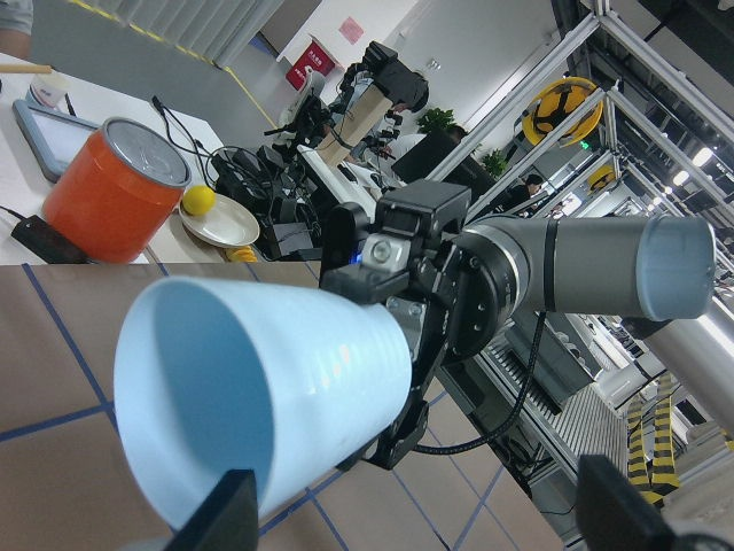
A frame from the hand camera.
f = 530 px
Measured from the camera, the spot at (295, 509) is 79.5 cm away.
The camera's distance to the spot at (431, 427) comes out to 127.5 cm.
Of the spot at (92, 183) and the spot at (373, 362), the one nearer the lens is the spot at (373, 362).
